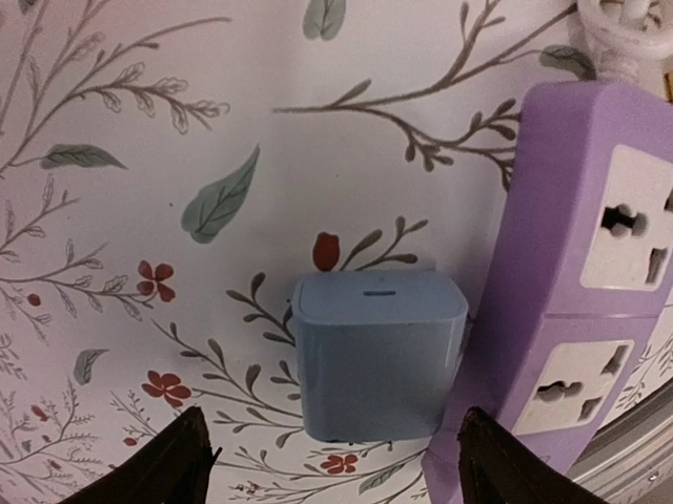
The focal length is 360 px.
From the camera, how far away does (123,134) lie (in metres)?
0.087

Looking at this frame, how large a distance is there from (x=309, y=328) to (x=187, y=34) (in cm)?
8.1

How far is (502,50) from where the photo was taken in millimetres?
79

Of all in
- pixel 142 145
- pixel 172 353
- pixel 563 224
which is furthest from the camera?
pixel 172 353

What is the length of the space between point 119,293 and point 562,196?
0.425 ft

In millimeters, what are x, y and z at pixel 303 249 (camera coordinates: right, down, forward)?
(-8, 1, 99)

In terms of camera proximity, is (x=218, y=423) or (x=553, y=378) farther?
(x=218, y=423)

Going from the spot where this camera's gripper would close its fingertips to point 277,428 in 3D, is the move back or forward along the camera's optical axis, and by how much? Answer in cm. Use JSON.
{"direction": "forward", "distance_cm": 3.2}

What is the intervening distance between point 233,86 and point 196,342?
3.16 inches

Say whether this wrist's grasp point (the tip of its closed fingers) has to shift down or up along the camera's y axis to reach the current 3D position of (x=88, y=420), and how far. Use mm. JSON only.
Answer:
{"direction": "down", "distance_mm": 30}

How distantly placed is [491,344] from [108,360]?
0.440 feet

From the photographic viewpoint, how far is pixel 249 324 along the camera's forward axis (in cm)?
10.7

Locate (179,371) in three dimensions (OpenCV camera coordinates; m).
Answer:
(-0.055, 0.045, 0.115)

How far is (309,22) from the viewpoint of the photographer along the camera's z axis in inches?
3.06

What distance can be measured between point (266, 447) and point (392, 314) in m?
0.093

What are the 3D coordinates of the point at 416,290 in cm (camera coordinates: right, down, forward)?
(2.1, 1.1, 8.8)

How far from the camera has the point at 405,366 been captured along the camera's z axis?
0.080 metres

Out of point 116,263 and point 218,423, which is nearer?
point 116,263

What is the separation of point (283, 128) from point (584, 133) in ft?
0.232

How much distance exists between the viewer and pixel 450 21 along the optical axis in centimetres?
7.7

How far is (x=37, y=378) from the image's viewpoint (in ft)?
0.397

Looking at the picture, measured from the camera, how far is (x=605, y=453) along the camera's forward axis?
5.88 inches

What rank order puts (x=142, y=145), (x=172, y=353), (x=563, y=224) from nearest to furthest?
1. (x=563, y=224)
2. (x=142, y=145)
3. (x=172, y=353)

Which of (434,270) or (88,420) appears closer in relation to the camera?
(434,270)

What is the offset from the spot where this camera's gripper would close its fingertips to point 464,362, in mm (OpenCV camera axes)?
(43, -14, 16)

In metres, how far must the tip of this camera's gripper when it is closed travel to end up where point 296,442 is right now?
0.045

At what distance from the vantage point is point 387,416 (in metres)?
0.086
